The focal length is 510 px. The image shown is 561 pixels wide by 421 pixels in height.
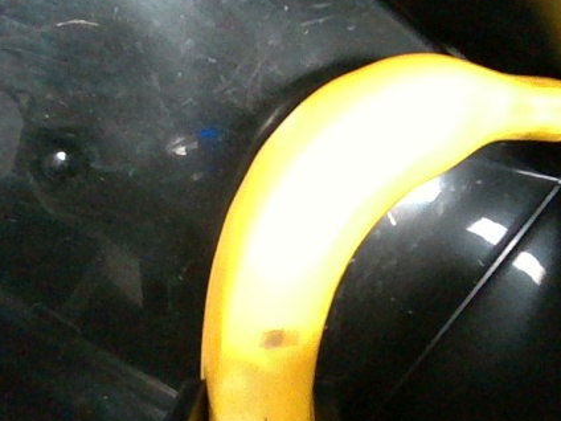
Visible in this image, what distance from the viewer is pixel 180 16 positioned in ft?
0.549

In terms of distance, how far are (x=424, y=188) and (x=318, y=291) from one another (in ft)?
0.227

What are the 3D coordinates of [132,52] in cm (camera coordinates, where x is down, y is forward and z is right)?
(-5.0, 16.8, -4.7)

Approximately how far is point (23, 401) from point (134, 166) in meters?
0.097

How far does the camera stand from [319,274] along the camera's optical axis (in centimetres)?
14.0

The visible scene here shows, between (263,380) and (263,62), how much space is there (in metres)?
0.101

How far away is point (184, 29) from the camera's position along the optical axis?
0.168 meters

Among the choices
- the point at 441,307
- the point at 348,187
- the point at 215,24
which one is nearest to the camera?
the point at 348,187

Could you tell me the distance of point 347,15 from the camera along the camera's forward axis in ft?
0.565

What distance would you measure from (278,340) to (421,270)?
0.076 metres

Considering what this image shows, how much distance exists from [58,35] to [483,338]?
0.577 ft

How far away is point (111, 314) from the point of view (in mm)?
182

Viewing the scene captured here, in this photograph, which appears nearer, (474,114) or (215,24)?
(474,114)

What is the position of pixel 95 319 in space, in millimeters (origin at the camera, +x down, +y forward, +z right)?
(39, 182, -66)

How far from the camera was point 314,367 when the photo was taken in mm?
150

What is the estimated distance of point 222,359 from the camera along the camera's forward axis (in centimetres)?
14.2

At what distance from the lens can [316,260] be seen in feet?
0.454

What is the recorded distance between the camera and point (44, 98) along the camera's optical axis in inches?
6.59

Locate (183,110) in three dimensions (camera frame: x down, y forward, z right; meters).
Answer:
(-0.033, 0.172, -0.032)

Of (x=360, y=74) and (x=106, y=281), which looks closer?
(x=360, y=74)

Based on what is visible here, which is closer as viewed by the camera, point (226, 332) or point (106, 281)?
point (226, 332)

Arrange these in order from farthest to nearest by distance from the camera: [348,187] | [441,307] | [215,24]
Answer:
[441,307] → [215,24] → [348,187]

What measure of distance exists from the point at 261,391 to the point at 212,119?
89 mm
